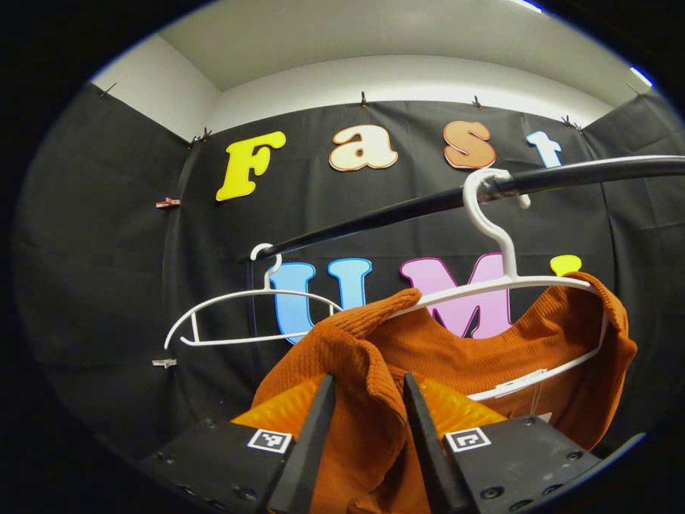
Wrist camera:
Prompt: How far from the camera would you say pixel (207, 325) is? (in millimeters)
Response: 754 mm.

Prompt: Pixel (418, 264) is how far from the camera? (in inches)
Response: 24.5 in.

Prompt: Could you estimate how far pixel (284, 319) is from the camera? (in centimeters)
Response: 68.0 cm.

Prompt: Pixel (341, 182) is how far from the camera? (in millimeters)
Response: 756 mm.

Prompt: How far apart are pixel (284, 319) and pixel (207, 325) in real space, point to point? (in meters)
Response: 0.343 m.

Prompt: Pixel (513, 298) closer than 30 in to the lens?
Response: Yep.

